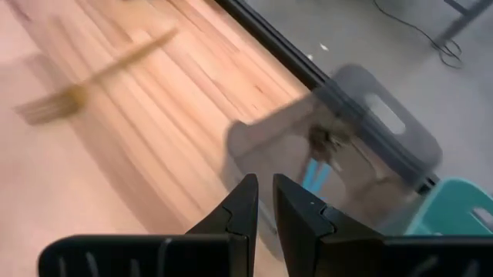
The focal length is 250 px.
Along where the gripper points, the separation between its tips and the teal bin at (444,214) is 12.9 centimetres.
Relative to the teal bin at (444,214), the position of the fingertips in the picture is higher.
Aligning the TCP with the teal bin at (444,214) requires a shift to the right.
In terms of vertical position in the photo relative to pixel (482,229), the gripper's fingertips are further up.
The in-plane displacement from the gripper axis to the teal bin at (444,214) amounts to 20.7 centimetres to the right and 11.5 centimetres down.
